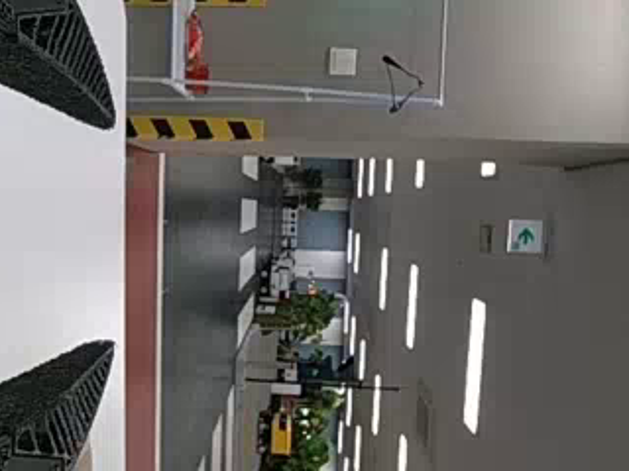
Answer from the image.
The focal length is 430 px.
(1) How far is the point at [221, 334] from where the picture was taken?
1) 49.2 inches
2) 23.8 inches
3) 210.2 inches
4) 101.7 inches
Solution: 3
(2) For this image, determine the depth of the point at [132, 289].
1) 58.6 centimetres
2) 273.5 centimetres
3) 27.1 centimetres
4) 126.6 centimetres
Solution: 2
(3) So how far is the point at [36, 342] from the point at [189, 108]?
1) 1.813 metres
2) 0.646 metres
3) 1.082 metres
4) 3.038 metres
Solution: 1
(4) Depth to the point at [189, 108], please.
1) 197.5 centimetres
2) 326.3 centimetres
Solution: 1
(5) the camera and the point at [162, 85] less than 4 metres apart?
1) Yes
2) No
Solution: 1
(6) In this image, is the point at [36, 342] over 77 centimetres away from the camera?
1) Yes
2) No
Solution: 2
